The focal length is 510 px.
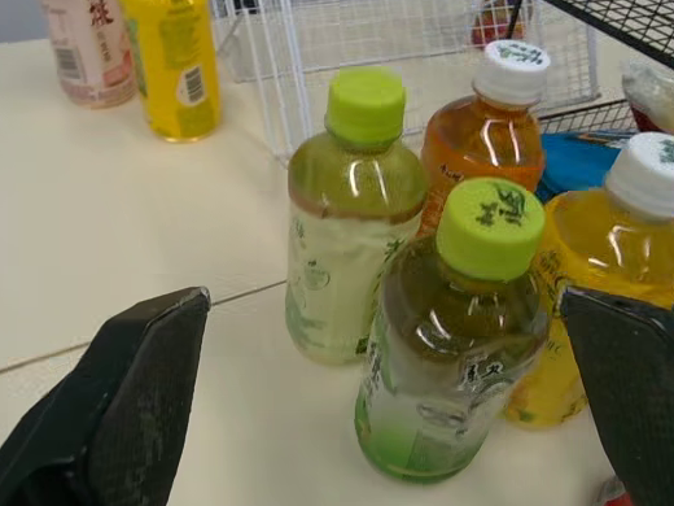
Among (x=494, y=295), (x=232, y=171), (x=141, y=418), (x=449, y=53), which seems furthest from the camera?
(x=449, y=53)

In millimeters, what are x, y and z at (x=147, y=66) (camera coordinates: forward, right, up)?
(375, -140, 138)

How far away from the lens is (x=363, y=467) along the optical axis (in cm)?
25.3

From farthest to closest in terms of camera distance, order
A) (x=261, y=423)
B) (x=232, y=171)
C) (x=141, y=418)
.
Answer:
(x=232, y=171), (x=261, y=423), (x=141, y=418)

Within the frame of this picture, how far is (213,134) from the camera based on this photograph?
16.96 inches

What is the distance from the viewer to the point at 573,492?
251mm

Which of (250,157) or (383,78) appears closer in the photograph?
(383,78)

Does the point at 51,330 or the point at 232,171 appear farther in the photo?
the point at 232,171

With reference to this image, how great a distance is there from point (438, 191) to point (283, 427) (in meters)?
0.145

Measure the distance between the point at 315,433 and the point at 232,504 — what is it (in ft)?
0.171

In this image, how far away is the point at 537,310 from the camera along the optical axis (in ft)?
0.576

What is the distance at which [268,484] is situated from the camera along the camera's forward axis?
0.800 ft

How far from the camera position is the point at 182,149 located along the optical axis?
0.413 metres

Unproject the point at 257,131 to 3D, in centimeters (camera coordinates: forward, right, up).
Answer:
(43.8, -6.8, 10.4)

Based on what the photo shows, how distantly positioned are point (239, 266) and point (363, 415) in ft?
0.467

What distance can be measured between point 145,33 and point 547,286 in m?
0.314

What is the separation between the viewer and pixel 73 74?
16.60 inches

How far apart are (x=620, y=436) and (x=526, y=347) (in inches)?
3.75

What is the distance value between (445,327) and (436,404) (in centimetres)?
3.6

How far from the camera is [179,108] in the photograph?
396 millimetres

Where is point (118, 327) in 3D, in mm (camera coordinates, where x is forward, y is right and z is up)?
(76, -33, -11)

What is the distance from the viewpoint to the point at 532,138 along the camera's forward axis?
0.232 m

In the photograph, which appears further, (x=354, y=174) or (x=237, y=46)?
(x=237, y=46)
